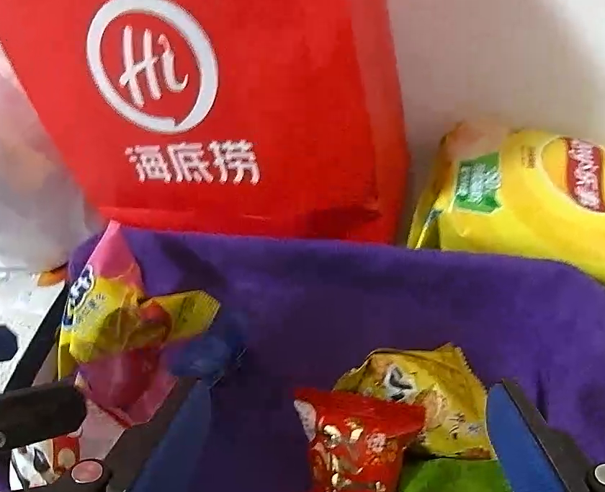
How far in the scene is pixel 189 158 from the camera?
24.9 cm

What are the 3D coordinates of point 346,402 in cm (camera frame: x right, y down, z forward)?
(1.7, 6.3, 17.0)

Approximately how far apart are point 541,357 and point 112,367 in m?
0.228

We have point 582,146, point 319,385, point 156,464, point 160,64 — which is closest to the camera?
point 156,464

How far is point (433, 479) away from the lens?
0.152m

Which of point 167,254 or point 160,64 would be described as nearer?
point 160,64

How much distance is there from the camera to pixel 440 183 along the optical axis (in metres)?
0.257

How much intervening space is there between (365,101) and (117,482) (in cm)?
17.1

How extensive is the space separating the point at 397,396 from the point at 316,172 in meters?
0.118

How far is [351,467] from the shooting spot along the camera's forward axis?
6.23 inches

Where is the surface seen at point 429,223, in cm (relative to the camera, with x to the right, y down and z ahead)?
(7.2, -1.3, 24.6)

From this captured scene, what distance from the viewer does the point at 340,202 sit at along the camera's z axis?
0.237 metres

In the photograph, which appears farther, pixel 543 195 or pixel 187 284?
pixel 187 284

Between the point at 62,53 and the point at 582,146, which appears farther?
the point at 582,146

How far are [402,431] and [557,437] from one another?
0.298 ft

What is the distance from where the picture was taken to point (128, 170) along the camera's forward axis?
0.274 m

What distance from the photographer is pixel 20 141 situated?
294mm

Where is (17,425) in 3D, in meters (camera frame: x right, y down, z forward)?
(-0.088, 0.052, 0.106)

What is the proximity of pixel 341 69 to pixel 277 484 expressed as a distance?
0.192 m

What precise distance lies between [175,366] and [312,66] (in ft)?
0.583

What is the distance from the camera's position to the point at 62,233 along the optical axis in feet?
1.109

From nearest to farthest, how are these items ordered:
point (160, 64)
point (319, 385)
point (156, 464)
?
point (156, 464)
point (160, 64)
point (319, 385)

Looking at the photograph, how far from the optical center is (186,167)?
25.5 centimetres
